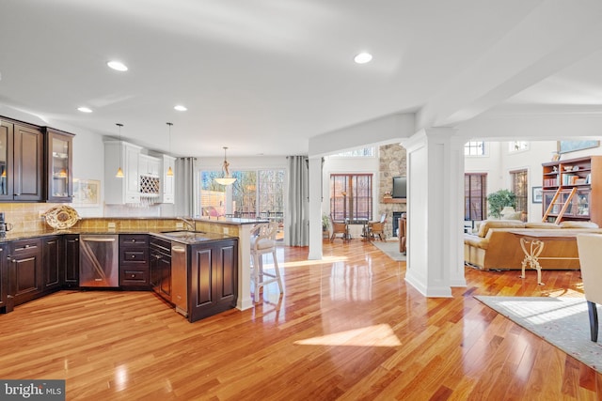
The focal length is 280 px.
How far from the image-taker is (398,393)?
1.90 metres

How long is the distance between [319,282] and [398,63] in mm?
3250

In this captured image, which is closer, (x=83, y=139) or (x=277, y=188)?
(x=83, y=139)

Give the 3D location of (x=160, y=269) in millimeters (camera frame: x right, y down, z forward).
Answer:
(-1855, 906, 3676)

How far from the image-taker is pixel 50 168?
4.14 m

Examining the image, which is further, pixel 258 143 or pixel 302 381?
pixel 258 143

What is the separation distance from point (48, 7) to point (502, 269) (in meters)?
6.87

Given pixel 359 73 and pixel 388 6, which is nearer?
pixel 388 6

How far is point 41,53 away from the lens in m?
2.41

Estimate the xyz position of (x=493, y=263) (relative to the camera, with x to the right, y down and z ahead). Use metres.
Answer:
(3.54, 1.16, 5.13)

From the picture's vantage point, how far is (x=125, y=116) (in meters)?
4.34

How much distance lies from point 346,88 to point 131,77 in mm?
2289

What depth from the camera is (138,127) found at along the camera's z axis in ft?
16.3

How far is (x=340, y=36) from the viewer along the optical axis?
6.97ft

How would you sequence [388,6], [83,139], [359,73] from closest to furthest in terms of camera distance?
[388,6] → [359,73] → [83,139]

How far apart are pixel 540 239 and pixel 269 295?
173 inches

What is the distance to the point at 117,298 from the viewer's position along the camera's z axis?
3764 millimetres

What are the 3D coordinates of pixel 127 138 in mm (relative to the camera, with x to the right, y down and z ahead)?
(-3665, -1311, 5887)

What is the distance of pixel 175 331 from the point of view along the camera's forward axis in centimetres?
281

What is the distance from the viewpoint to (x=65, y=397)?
1834 mm

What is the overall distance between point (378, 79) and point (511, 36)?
1128mm

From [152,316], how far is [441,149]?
164 inches

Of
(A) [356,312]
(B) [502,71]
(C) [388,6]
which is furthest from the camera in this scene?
(A) [356,312]
